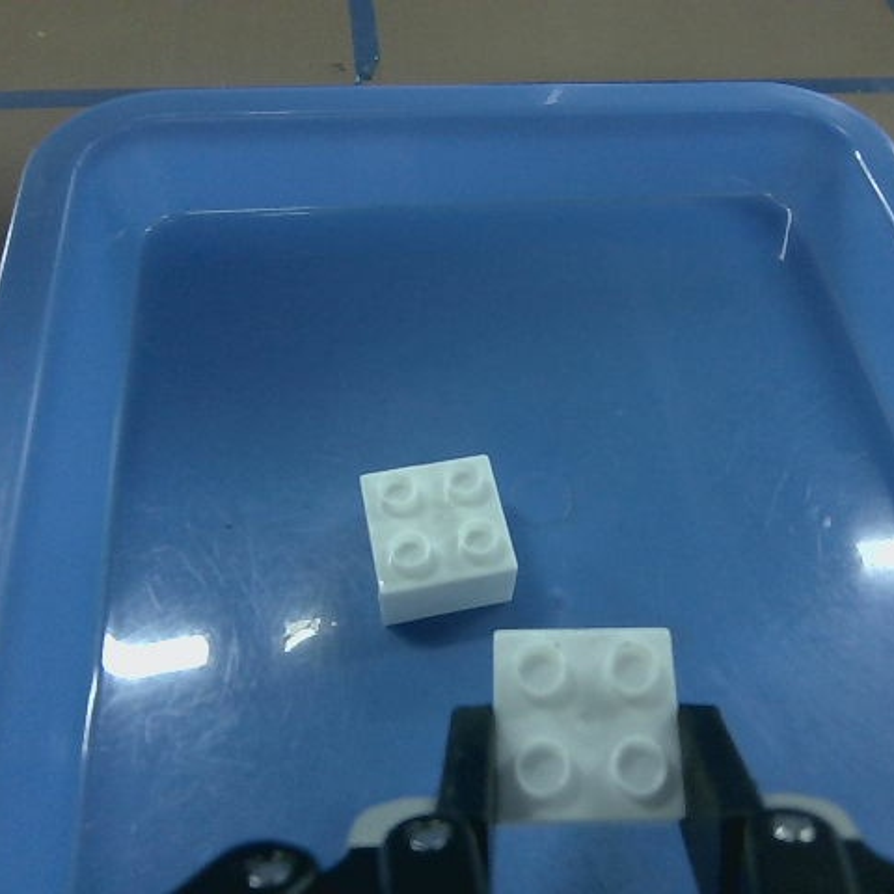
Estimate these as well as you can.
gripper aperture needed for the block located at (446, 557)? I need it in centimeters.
3.1
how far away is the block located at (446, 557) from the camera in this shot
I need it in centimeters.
19.7
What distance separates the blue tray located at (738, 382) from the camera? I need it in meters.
0.258
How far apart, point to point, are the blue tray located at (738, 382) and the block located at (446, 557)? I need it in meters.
0.111
